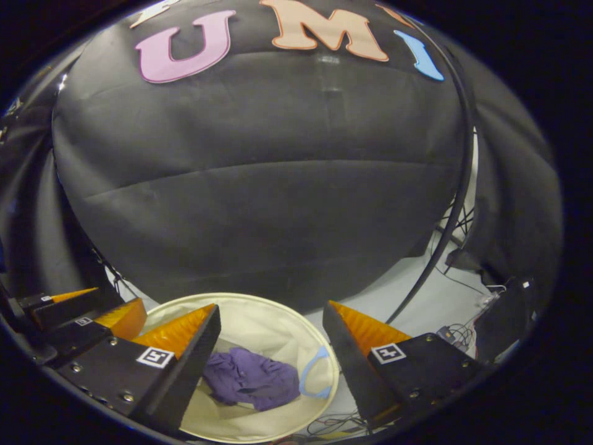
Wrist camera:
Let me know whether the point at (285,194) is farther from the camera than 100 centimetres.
No.
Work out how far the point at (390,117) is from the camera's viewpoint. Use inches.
Depth: 17.1 inches.
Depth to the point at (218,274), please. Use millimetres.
Around 576 millimetres.
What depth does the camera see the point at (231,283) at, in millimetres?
Roughly 620 millimetres.
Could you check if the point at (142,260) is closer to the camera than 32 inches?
Yes.
